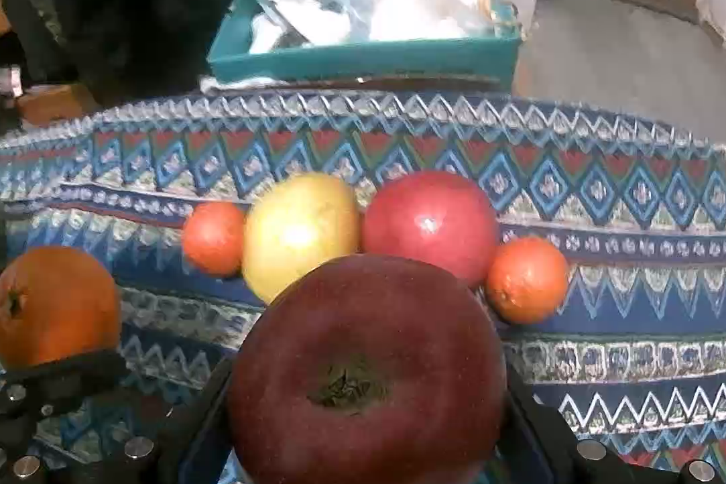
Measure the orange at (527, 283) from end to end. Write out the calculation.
Real span ~ 4.6 cm
Edge pixels: (527, 236), (527, 324)
Apparent span = 324 - 236 = 88 px
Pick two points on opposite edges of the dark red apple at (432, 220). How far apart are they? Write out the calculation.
Real span ~ 6.7 cm
Edge pixels: (372, 200), (497, 242)
Apparent span = sqrt((497 - 372)**2 + (242 - 200)**2) = 132 px
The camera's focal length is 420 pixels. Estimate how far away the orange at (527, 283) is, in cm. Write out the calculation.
Depth = focal length * real span / apparent span = 420 * 4.6 / 88 = 22.0 cm
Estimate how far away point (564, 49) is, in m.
0.93
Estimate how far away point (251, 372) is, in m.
0.08
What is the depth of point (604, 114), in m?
0.27
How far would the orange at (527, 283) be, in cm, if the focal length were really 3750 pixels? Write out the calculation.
Depth = focal length * real span / apparent span = 3750 * 4.6 / 88 = 196.0 cm
